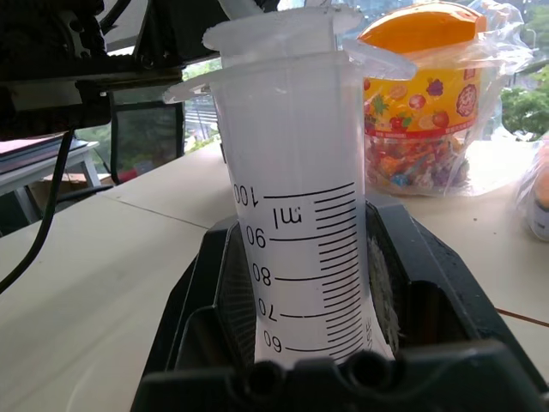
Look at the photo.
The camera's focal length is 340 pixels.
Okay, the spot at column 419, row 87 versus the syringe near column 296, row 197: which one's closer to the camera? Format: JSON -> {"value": "syringe near column 296, row 197"}
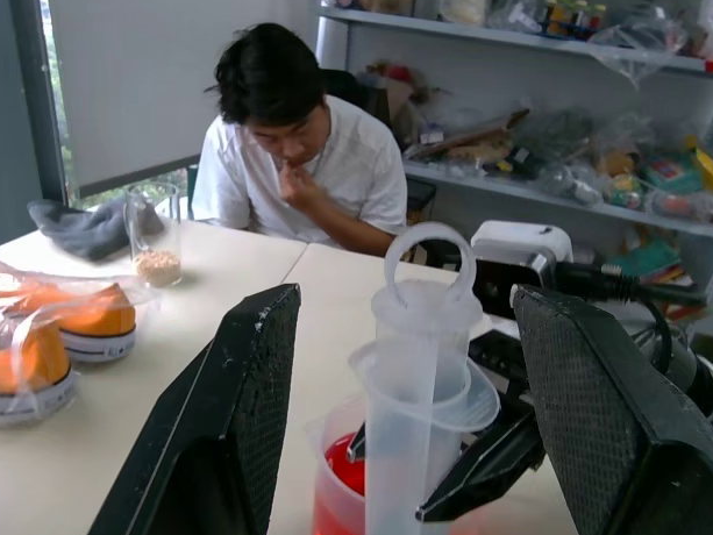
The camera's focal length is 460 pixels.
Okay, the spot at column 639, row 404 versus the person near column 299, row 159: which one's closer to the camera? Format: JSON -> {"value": "spot at column 639, row 404"}
